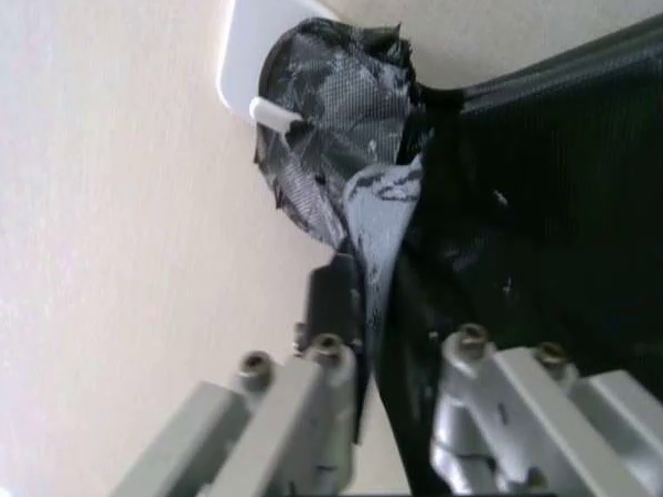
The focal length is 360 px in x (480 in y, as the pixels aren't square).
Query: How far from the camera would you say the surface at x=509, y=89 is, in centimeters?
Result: 14 centimeters
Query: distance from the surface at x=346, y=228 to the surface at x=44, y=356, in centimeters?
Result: 35 centimeters
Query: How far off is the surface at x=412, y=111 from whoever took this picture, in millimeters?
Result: 119 millimeters
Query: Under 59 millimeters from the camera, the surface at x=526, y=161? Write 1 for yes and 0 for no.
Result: 0
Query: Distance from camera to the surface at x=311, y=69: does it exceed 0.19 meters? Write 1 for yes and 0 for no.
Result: 0
